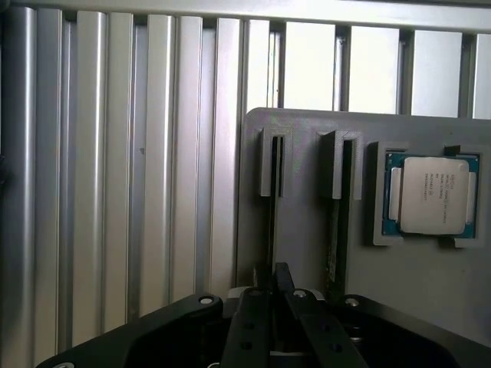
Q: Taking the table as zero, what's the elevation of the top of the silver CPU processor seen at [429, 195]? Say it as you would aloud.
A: two centimetres
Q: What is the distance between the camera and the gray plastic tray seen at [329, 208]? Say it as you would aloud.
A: seventeen centimetres
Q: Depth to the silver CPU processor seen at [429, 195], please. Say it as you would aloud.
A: sixteen centimetres
